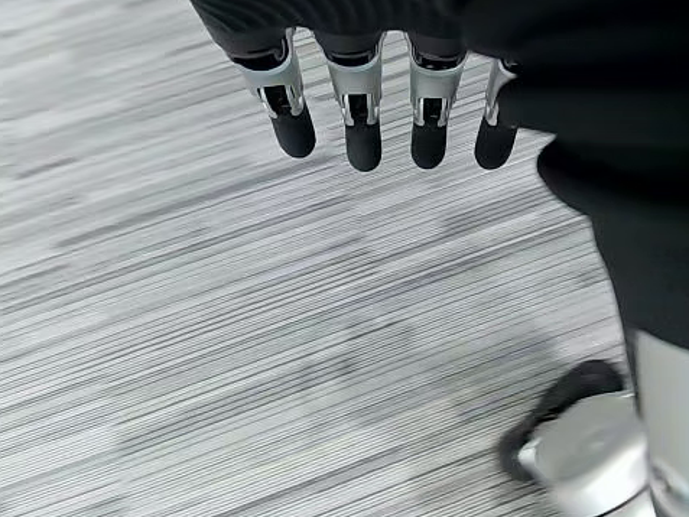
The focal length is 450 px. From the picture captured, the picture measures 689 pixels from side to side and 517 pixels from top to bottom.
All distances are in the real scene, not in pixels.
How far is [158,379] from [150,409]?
1.37 inches

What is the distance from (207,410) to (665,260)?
564 millimetres

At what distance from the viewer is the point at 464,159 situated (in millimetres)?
607

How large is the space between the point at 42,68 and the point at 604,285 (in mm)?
855

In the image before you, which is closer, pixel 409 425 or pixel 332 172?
pixel 409 425

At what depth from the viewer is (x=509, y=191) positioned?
589mm

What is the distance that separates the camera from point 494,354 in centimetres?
53.4

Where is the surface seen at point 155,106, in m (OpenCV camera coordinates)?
(-0.271, -0.221, 0.673)

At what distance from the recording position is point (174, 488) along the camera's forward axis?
53.8 centimetres

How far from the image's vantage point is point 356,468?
52.2 cm

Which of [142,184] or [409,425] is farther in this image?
[142,184]

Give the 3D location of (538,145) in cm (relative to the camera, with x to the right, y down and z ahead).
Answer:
(27.0, -15.8, 60.4)

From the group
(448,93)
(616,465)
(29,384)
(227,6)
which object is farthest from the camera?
(29,384)

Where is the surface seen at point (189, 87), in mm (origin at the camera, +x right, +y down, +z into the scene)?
(-224, -251, 676)

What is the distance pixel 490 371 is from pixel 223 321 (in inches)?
13.18

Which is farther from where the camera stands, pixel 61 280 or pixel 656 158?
pixel 61 280

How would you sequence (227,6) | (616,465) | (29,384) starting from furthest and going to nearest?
(29,384) → (616,465) → (227,6)

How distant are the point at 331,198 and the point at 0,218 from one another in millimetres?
447

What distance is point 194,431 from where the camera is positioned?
551 millimetres

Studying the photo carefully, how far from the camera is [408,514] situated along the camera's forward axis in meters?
0.505

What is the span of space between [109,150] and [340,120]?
0.326m

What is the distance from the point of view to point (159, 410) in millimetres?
560

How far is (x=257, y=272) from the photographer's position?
592mm
